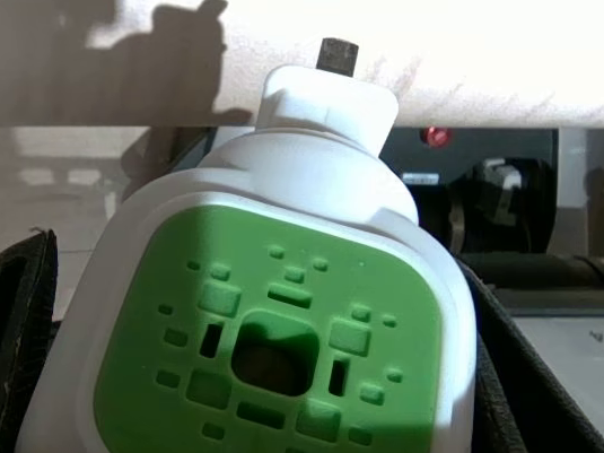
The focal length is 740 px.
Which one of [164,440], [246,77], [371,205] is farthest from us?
[246,77]

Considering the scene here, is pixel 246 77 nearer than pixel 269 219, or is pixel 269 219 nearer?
pixel 269 219

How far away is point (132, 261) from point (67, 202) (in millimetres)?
992

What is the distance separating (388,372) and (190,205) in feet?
0.100

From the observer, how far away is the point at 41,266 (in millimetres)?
104

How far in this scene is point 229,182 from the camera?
97 millimetres

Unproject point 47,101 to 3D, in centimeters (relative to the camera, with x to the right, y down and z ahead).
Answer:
(-7.1, -3.6, 20.3)

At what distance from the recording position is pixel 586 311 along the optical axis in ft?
1.519

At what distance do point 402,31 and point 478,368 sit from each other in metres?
0.144

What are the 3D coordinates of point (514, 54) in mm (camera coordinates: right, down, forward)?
(60, -49, 232)

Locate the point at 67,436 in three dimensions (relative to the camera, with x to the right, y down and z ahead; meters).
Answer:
(-0.024, 0.021, 0.071)

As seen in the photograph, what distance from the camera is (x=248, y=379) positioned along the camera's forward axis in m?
0.084

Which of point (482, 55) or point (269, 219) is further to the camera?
point (482, 55)

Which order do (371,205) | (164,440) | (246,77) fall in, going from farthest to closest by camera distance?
(246,77)
(371,205)
(164,440)

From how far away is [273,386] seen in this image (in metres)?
0.084

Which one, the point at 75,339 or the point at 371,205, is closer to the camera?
the point at 75,339

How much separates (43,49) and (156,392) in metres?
0.146

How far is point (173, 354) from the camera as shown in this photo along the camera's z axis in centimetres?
7.8

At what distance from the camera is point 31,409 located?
0.247ft

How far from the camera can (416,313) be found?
0.290ft

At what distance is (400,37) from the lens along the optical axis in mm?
219

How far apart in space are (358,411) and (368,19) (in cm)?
15.5

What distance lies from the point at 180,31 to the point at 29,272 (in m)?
0.117
